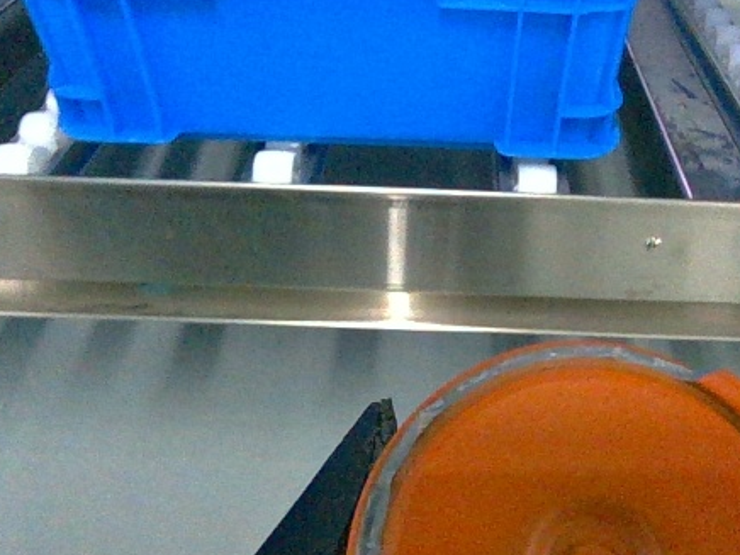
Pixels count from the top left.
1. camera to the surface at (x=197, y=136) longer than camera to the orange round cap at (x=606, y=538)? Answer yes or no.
yes
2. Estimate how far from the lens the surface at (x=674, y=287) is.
34 centimeters
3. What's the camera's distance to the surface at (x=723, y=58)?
45 centimeters
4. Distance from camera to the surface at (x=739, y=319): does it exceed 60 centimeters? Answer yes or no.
no
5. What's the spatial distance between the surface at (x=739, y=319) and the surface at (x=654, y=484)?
33 centimeters
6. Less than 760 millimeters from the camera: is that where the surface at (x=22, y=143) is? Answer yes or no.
yes
